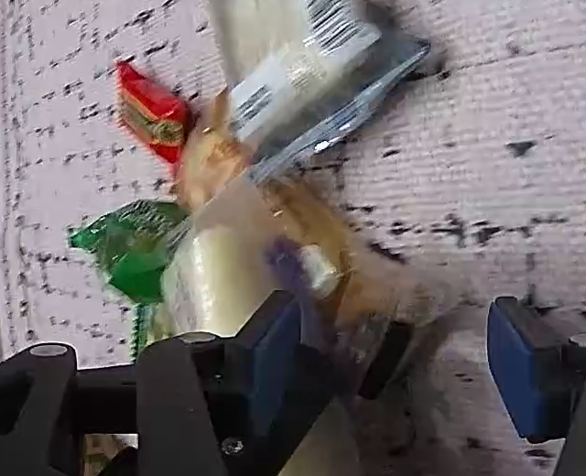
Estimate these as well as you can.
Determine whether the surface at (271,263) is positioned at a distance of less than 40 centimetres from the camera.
Yes
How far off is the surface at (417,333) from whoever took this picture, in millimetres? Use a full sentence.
From the lens, the surface at (417,333) is about 173 millimetres away.
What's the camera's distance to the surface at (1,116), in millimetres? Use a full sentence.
The camera sees the surface at (1,116) at a depth of 468 millimetres.
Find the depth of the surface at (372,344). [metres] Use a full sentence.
The surface at (372,344) lies at roughly 0.164 metres from the camera.
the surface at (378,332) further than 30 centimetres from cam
No
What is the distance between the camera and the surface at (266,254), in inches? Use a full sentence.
The surface at (266,254) sits 6.7 inches from the camera.
